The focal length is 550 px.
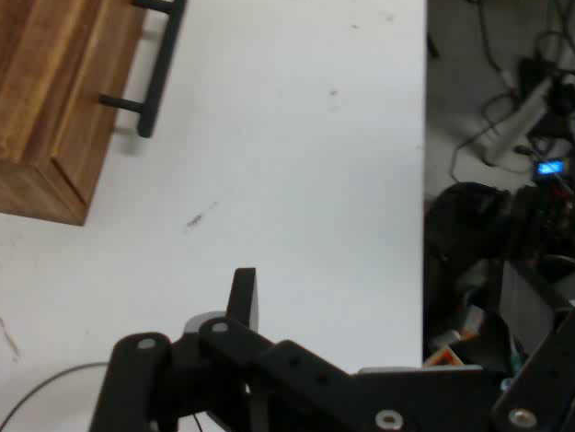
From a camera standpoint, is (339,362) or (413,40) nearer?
(339,362)

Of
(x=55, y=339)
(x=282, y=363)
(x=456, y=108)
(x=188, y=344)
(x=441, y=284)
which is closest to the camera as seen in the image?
(x=282, y=363)

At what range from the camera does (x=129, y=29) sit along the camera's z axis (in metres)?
0.58

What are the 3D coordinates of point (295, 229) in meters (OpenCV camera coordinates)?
(0.009, 0.014, 0.574)

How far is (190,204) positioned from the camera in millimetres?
574

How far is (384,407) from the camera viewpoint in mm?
98

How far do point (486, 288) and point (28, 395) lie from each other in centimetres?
71.7

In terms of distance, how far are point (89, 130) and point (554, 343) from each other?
18.30 inches

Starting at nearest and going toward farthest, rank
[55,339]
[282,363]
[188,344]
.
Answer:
[282,363] < [188,344] < [55,339]

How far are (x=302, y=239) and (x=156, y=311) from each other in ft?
0.52

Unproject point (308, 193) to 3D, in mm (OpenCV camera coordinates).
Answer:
(23, -24, 591)

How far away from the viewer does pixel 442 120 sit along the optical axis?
134.6 centimetres

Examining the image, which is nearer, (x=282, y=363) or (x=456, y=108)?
(x=282, y=363)

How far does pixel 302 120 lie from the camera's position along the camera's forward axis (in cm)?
62.4

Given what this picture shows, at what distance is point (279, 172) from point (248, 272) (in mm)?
424

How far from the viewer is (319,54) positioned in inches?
25.98

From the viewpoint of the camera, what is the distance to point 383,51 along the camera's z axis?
26.41 inches

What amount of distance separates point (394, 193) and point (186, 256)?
23.0 cm

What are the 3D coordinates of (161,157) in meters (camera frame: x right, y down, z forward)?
(-0.133, -0.062, 0.591)

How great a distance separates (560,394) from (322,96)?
0.56 metres

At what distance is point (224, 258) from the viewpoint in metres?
0.56

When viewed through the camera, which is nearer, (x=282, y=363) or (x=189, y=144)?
(x=282, y=363)

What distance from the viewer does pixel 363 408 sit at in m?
0.10
